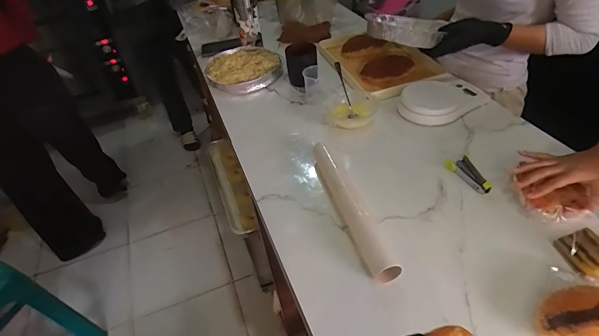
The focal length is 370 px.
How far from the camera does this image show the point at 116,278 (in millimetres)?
1636

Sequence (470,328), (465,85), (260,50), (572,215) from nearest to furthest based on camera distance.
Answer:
(470,328) → (572,215) → (465,85) → (260,50)

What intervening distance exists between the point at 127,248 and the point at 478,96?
5.017 feet

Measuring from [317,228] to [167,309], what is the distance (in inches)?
39.65

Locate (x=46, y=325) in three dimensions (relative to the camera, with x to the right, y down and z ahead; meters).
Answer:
(-0.916, 0.572, 1.341)

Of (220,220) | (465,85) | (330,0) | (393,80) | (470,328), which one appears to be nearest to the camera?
(470,328)

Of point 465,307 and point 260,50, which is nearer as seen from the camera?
point 465,307

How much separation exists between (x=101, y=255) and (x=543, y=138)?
171.0 centimetres

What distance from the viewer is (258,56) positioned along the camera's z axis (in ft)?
3.411

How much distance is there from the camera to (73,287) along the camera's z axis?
1600 millimetres

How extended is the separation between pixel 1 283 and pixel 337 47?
1.200m

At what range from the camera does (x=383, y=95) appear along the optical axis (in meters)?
0.865

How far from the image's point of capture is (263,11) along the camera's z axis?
1.342 m

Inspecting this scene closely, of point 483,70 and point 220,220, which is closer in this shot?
point 483,70

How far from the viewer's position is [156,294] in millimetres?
1654

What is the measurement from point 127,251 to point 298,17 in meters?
1.240

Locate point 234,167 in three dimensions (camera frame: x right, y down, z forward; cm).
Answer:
(-18.9, -0.1, 107.3)

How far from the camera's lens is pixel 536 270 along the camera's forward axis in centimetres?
53.2

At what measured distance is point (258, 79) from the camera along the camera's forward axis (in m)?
0.962

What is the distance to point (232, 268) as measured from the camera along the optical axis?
1543 mm

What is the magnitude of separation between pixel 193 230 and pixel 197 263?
0.151 m

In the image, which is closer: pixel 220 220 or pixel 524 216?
pixel 524 216

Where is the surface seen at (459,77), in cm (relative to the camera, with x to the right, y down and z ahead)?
(39.9, -22.8, 92.8)
